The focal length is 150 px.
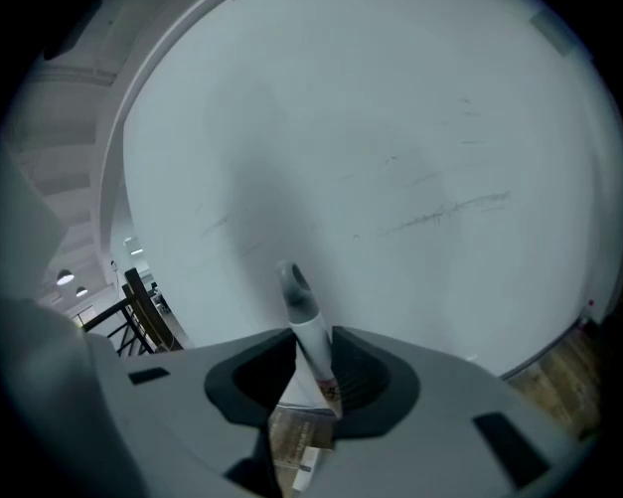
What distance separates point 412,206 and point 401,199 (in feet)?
0.079

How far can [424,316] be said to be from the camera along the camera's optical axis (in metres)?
0.277

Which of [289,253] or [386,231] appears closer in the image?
[386,231]

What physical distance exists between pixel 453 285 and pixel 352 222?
263 millimetres

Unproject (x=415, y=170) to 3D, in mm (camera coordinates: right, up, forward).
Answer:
(183, 140, 215)

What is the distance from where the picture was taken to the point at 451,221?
0.217 m

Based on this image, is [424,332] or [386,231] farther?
[424,332]

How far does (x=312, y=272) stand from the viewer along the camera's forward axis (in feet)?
1.059

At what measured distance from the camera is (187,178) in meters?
0.351

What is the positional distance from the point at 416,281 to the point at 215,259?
0.516 m

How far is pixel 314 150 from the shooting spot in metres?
0.253

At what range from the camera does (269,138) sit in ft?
0.873

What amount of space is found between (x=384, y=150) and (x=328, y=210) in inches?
5.87

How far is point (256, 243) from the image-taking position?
0.341 meters

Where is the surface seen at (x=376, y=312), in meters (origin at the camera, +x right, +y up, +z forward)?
(0.146, -0.144, 0.307)

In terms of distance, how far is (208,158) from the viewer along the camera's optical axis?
1.035 ft

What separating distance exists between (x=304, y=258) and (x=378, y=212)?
6.85 inches

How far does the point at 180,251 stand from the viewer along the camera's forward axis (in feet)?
1.459

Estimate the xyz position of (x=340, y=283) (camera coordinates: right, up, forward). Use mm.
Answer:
(62, -75, 312)

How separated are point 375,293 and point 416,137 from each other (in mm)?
315

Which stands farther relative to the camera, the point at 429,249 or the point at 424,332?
the point at 424,332
